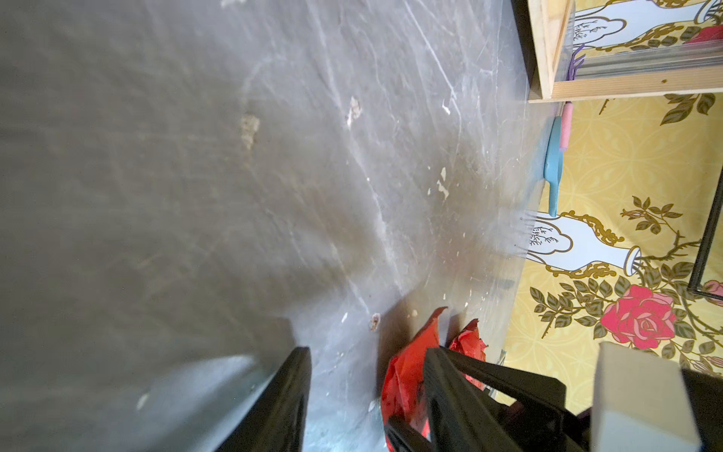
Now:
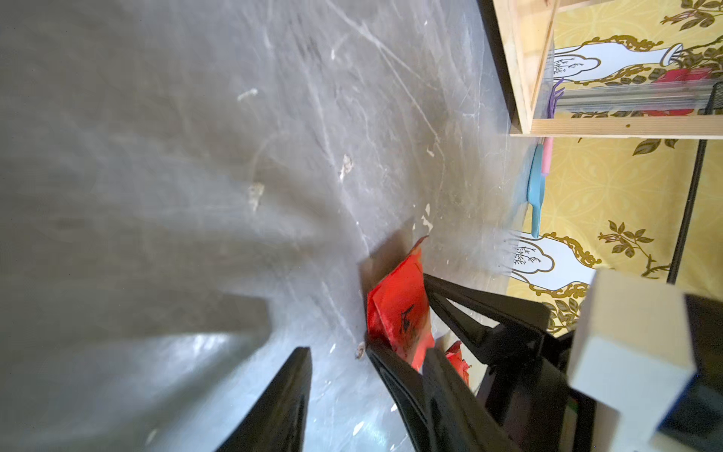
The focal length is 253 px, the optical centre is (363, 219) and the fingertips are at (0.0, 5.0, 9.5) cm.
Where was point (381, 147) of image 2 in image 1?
[393, 93]
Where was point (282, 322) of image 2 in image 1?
[286, 284]
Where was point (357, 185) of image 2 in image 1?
[366, 135]
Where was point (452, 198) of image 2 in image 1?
[469, 165]
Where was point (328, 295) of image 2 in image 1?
[337, 258]
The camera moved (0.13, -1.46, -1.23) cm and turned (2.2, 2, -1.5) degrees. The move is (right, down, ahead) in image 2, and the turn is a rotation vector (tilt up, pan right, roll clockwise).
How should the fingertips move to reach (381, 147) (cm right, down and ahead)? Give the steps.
Same point in image 1: (393, 93)
Lens distortion: small
Corrected for the turn = (393, 93) rotated by (-2.2, -2, 1.5) degrees = (387, 106)
Shift in y = 106 − 147 = -41 px
Pixels from centre = 106 − 219 = -113 px
Depth = (focal length × move down − pixels from centre × move ahead) / shift = (253 × (-1.46) − (-113) × (-1.23)) / (-41) = (-369.38 − 138.99) / (-41) = -508.37 / (-41) = 12.4 cm
Right of the camera ≈ 0.9 cm
Down from the camera ≈ -3.3 cm
From the fingertips = (right, down, depth) − fingertips = (0.9, -3.3, 12.4) − (0.0, 5.0, 9.5) = (0.9, -8.3, 2.9) cm
Between the fingers? no
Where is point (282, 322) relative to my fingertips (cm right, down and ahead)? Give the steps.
Same point in image 1: (286, 284)
Lens distortion: small
Corrected for the turn = (286, 284) rotated by (-2.2, -2, 1.5) degrees = (274, 293)
Shift in y = 293 − 322 = -29 px
Pixels from centre = 293 − 219 = 74 px
Depth = (focal length × move down − pixels from centre × move ahead) / shift = (253 × (-1.46) − 74 × (-1.23)) / (-29) = (-369.38 − (-91.02)) / (-29) = -278.36 / (-29) = 9.6 cm
Right of the camera ≈ -3.1 cm
Down from the camera ≈ 3.7 cm
From the fingertips = (right, down, depth) − fingertips = (-3.1, 3.7, 9.6) − (0.0, 5.0, 9.5) = (-3.1, -1.3, 0.1) cm
Between the fingers? maybe
